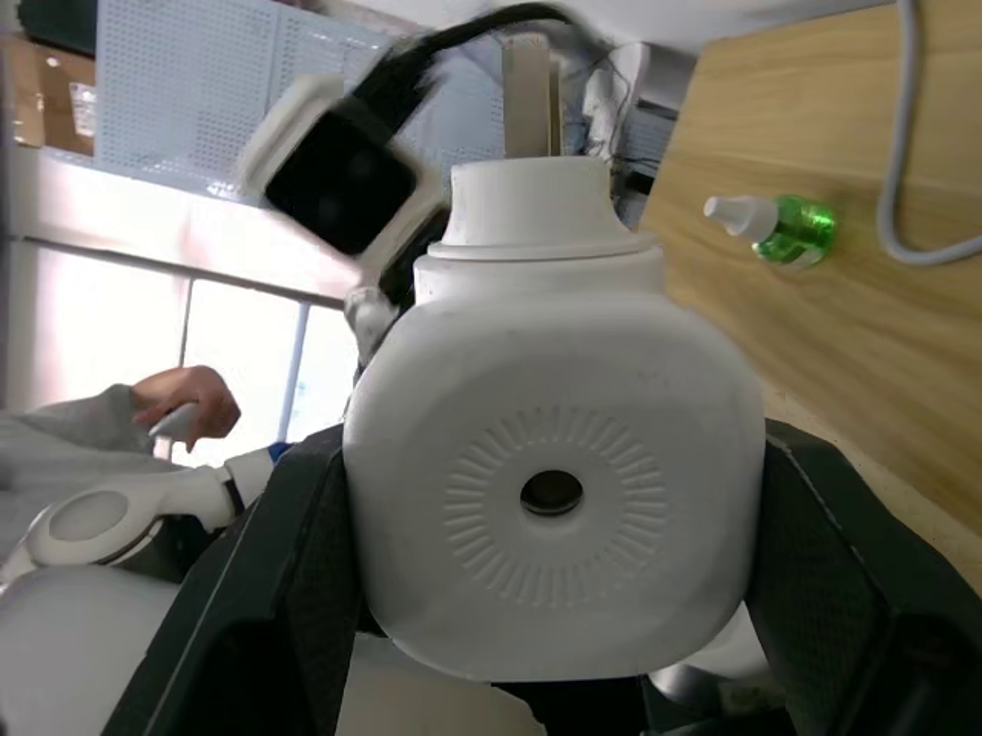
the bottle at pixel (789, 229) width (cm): 4
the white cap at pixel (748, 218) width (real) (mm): 24
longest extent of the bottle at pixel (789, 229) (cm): 7
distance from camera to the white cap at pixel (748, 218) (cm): 38
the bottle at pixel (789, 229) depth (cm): 38
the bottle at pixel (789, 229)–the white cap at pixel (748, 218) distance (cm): 3
